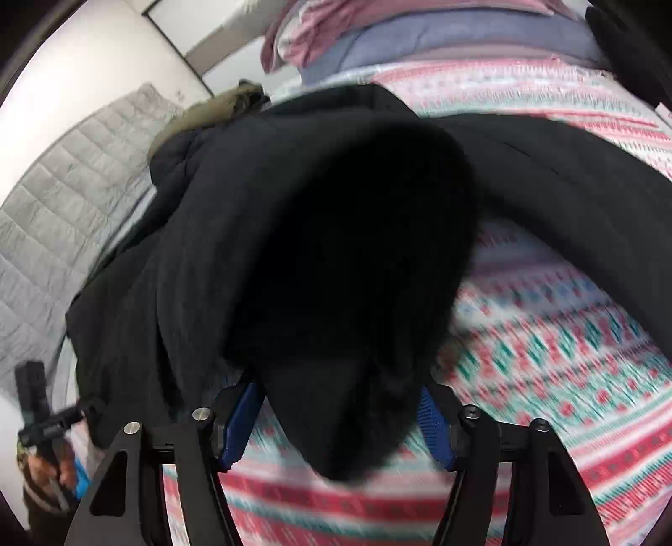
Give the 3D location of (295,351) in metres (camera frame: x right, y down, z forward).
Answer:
(-0.017, 0.024, 0.102)

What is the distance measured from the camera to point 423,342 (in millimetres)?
105

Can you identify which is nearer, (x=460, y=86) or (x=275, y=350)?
(x=275, y=350)

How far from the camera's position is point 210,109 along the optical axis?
627mm

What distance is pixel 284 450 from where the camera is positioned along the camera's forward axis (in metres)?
0.120

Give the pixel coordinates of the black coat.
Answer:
[336,261]

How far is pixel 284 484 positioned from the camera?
0.355 ft

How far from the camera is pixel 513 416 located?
9.5 centimetres

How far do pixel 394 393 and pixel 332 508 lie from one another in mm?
69

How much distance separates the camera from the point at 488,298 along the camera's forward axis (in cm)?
13.4

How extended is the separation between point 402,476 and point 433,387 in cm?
4.8

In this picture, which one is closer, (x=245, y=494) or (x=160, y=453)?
(x=160, y=453)

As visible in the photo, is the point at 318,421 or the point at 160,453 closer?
the point at 160,453

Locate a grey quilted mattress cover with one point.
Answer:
[55,219]

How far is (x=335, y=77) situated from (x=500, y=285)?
0.564 meters

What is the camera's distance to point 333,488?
0.329ft

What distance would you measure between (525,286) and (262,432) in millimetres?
178

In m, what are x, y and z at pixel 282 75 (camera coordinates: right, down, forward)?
(-0.432, -1.719, 1.478)

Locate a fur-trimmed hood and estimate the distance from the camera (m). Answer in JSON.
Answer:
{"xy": [202, 114], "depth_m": 0.630}

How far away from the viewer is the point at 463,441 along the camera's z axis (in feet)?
0.204
